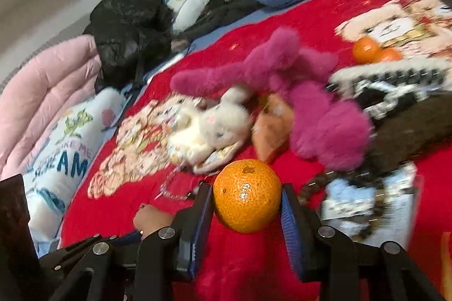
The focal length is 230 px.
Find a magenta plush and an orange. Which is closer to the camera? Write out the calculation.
Magenta plush: pixel (332, 130), depth ~ 13.2 cm
Orange: pixel (247, 188), depth ~ 10.2 cm
Depths: 10.2 < 13.2
Answer: orange
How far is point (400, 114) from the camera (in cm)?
12.4
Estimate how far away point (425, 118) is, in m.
0.115
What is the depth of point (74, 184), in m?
0.460
